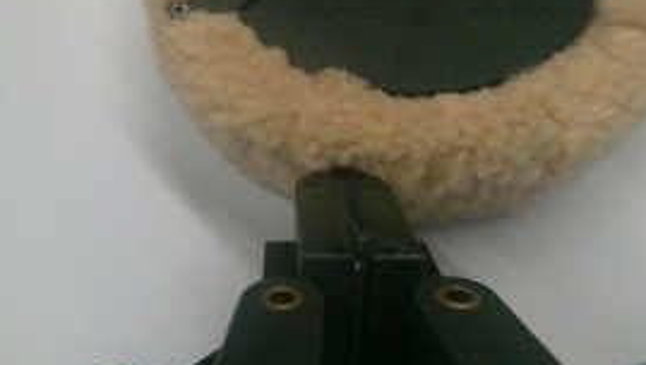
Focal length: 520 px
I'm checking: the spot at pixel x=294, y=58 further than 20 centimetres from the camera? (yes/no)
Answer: No
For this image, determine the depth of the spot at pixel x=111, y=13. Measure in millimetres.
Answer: 150 millimetres
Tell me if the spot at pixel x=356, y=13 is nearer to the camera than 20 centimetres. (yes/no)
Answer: Yes
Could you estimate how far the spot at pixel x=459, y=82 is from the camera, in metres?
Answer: 0.101 metres
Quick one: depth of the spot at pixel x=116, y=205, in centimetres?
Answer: 12.3 centimetres
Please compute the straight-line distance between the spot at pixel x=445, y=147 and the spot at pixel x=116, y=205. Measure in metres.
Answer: 0.077 metres
